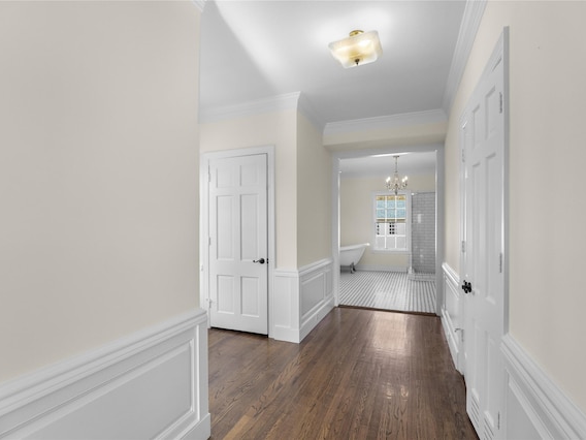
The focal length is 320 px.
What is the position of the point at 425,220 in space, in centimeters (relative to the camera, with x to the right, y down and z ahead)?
(350, 1, 852)

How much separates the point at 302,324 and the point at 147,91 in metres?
2.91

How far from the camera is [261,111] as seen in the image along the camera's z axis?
12.0 feet

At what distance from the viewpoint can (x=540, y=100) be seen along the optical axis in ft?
3.76

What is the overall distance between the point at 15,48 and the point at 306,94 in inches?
111

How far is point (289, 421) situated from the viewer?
210cm

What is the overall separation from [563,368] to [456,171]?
2396 millimetres

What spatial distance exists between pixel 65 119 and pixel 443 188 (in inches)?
173

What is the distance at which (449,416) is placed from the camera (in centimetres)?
217

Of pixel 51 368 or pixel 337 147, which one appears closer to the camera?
pixel 51 368

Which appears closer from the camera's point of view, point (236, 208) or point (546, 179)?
point (546, 179)

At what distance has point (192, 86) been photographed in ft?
5.92

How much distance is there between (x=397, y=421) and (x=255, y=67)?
117 inches

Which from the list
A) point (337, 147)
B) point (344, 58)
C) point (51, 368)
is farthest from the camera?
point (337, 147)

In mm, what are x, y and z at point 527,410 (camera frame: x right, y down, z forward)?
(859, 698, 1192)

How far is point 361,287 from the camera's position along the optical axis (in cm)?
650

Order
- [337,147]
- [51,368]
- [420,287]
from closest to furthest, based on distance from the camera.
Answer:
[51,368] → [337,147] → [420,287]

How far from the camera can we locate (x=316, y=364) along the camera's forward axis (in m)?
2.97

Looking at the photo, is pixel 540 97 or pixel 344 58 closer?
pixel 540 97

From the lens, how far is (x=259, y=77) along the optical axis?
305 cm

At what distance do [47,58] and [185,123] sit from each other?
72 centimetres

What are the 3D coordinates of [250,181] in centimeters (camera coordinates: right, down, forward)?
(-51, -46, 375)

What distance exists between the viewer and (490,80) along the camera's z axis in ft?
5.71
